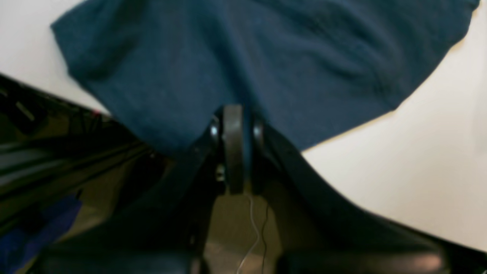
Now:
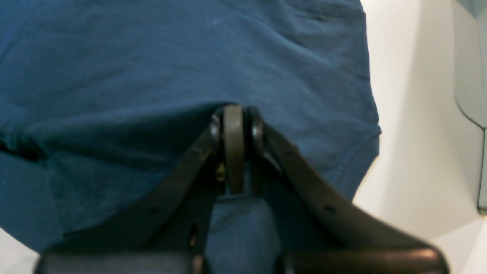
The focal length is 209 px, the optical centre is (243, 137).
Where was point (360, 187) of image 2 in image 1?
out of view
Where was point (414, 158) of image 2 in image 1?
out of view
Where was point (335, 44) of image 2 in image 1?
out of view
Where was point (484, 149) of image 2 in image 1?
out of view
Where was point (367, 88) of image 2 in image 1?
out of view
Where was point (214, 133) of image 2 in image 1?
on the gripper
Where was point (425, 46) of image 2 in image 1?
out of view
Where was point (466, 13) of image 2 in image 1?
out of view
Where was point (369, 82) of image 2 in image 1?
out of view
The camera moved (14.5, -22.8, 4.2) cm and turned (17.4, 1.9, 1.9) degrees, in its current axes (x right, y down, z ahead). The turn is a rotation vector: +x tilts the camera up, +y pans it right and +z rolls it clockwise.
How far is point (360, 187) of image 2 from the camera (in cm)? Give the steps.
Same point in image 1: out of view, so can't triangulate
Depth by eye ≈ 19.8 cm
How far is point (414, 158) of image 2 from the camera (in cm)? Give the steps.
Same point in image 1: out of view, so can't triangulate
Depth by eye ≈ 21.7 cm
